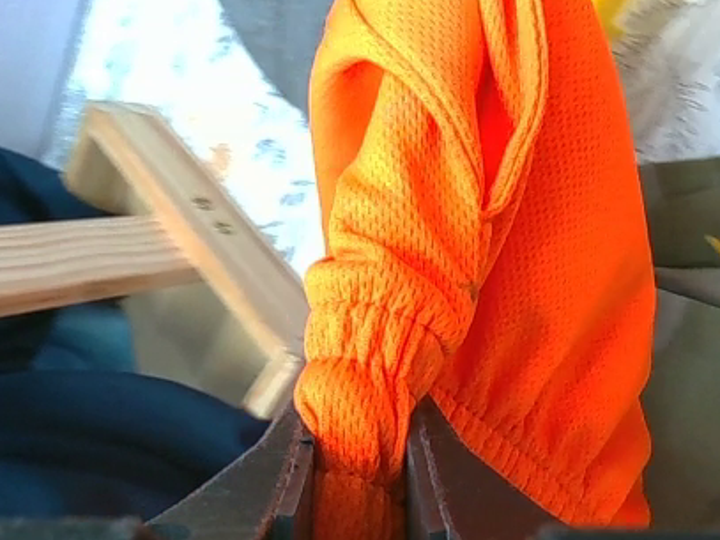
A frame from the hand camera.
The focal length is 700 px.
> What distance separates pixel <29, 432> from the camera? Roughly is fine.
37 cm
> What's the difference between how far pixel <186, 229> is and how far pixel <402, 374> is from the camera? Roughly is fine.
30 cm
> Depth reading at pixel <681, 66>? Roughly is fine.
28 cm
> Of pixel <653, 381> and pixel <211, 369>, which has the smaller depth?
pixel <653, 381>
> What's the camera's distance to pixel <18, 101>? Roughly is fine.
59 cm
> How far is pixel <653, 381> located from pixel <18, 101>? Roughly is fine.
54 cm
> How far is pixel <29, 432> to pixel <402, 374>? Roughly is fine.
32 cm
